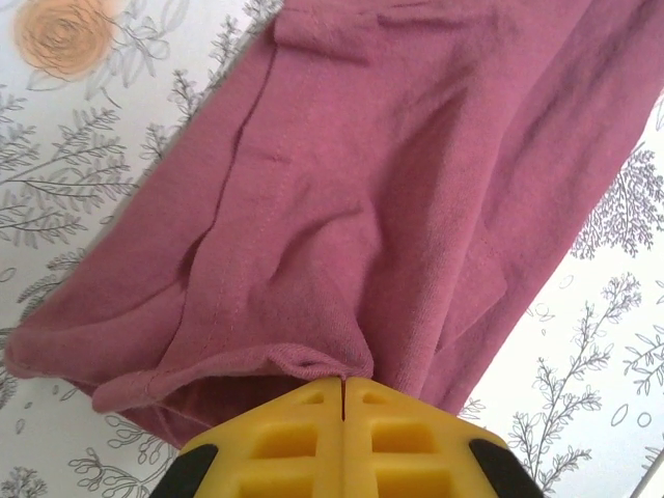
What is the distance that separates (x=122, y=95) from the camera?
0.173m

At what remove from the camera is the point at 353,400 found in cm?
7.8

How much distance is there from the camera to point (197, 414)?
14.3 cm

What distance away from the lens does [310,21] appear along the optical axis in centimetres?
15.9

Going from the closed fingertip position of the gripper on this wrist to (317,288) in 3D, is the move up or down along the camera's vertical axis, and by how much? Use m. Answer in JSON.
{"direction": "up", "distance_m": 0.021}

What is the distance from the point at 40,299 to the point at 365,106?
0.159 meters

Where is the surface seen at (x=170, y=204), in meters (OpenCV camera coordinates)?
(-0.064, -0.017, 0.157)

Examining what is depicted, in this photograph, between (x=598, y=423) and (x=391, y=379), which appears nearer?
(x=391, y=379)

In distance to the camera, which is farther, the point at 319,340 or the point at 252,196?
the point at 252,196

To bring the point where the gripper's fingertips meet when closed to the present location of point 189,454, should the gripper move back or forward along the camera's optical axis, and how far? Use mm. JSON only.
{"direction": "back", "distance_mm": 32}

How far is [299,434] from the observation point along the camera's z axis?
0.237 ft

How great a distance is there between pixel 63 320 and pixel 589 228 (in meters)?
0.222

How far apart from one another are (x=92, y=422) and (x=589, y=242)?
22.8cm

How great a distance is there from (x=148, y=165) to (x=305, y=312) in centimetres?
9.7

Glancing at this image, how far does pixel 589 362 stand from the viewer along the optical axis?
17.6cm

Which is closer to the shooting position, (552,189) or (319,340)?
(319,340)

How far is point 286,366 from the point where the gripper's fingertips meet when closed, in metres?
0.021

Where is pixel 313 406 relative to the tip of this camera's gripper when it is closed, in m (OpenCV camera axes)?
(-0.006, -0.004, -0.016)

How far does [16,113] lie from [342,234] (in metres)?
0.150

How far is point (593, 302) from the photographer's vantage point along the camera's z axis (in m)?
0.177

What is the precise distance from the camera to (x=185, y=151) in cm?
15.9

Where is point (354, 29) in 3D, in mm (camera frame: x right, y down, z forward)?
(7, -88, 160)

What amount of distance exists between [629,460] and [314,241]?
0.169 m

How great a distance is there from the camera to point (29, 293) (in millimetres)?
169

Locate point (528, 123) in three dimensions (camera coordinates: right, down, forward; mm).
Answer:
(83, -54, 172)
